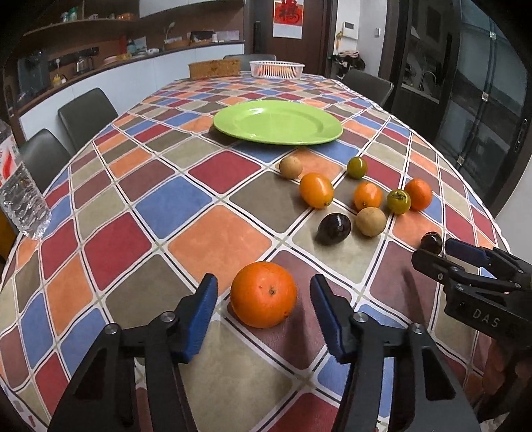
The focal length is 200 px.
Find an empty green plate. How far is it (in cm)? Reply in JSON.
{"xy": [278, 122], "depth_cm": 33.0}
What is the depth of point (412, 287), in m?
0.138
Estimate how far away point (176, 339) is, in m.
0.066
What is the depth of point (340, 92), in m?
0.628
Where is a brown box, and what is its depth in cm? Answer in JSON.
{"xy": [214, 68], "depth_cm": 75.1}
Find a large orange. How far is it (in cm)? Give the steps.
Pixel: (263, 294)
Edge pixels: (230, 290), (297, 300)
Size in pixels = sqrt((297 - 230)^2 + (300 - 290)^2) = 68 px
Actual size: about 3.9 cm
Distance from the camera = focal length * actual size / size in pixels = 200 * 3.9 / 68 = 11.5 cm
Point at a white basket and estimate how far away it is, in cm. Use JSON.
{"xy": [277, 69], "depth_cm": 71.3}
